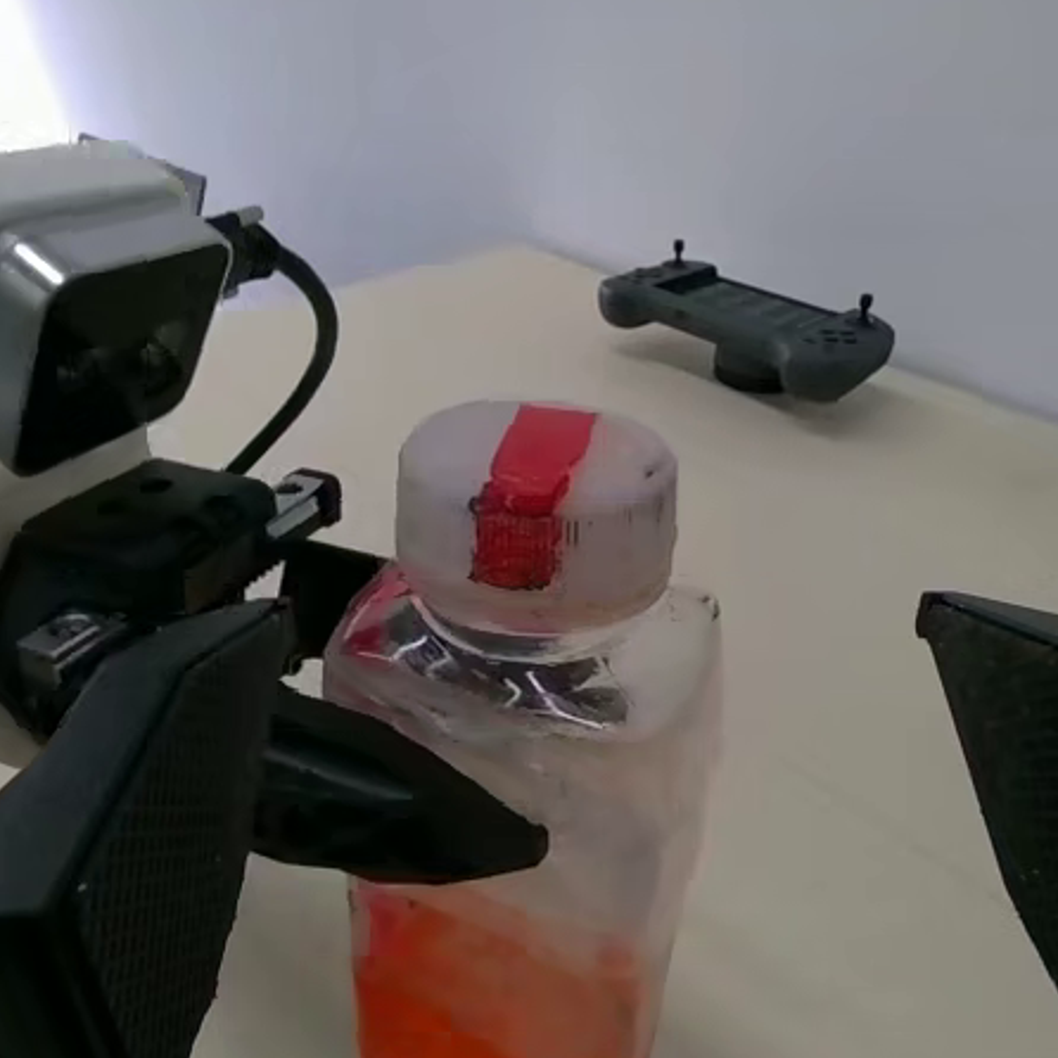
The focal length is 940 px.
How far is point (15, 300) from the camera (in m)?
0.13
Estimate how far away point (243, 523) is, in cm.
17.3
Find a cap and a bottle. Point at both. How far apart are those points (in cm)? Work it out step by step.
Cap: at (534, 515), depth ~ 11.0 cm
Bottle: at (523, 639), depth ~ 12.2 cm
Gap in the image plane ~ 1.6 cm
Depth gap = 12.2 - 11.0 = 1.2 cm
Total distance = sqrt(gap in the image plane**2 + depth gap**2) = sqrt(1.6**2 + 1.2**2) = 2.0 cm
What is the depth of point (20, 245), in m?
0.13
